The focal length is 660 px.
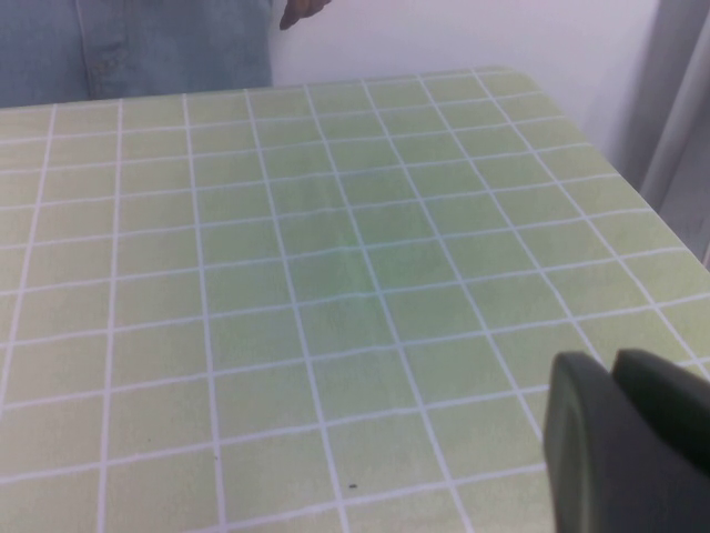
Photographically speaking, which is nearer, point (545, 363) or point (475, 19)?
point (545, 363)

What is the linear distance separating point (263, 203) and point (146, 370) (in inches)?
7.18

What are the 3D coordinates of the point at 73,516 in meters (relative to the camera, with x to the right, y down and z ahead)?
(-0.133, 0.118, 0.328)

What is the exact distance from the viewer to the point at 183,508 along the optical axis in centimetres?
33.4

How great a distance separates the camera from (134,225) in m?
0.503

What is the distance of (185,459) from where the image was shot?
0.354 metres

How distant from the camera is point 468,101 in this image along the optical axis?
683 mm

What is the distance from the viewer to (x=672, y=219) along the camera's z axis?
99.2 cm

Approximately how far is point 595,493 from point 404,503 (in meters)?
0.281

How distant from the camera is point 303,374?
0.400 metres

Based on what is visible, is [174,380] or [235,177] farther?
[235,177]

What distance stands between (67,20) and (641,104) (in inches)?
28.65

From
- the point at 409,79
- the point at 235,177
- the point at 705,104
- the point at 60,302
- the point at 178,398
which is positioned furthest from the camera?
the point at 705,104

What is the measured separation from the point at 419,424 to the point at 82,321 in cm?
22.2

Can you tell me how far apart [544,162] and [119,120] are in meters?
0.389

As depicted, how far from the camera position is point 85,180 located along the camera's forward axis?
0.545m

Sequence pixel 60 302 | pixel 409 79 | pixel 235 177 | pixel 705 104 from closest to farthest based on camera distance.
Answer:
pixel 60 302 → pixel 235 177 → pixel 409 79 → pixel 705 104

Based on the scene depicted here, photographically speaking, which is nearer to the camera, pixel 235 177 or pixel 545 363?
pixel 545 363

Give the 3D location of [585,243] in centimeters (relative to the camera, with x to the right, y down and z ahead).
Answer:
(18.3, -2.3, 51.3)

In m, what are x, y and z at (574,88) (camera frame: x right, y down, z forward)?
(0.301, -0.245, 0.886)

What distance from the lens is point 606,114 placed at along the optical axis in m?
0.922

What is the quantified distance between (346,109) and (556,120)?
0.207 meters

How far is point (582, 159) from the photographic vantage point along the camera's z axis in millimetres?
609
